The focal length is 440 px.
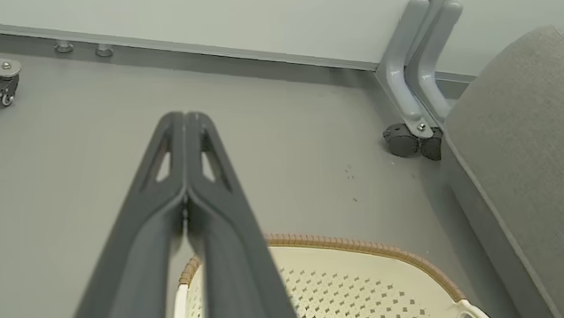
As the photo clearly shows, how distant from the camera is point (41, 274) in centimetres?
52.2

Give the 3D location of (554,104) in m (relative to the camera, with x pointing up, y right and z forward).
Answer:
(0.069, 0.323, 0.598)

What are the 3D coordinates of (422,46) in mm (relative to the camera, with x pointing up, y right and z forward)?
(228, 278, 937)

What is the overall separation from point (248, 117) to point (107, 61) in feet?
1.05

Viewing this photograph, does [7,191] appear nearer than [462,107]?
Yes

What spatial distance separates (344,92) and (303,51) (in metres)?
0.14

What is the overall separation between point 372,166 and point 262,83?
272mm

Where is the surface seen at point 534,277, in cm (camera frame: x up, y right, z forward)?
(-13.6, 29.1, 60.4)

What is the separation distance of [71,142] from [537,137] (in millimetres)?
659

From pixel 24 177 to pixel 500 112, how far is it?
2.271 ft

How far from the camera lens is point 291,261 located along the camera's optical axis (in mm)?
504

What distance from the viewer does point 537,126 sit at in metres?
0.61

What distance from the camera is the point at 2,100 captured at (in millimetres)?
658

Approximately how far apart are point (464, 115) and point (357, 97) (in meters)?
0.28

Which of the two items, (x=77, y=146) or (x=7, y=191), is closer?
(x=7, y=191)

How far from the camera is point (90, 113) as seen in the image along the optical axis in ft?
2.41

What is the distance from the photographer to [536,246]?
60.4 cm

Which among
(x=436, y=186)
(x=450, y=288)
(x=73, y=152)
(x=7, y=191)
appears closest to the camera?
(x=450, y=288)

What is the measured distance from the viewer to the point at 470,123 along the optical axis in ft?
2.37

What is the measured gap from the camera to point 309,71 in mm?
1011

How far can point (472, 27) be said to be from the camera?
37.14 inches

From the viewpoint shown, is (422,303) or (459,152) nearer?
(422,303)

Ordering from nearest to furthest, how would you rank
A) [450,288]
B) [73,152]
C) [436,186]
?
1. [450,288]
2. [73,152]
3. [436,186]
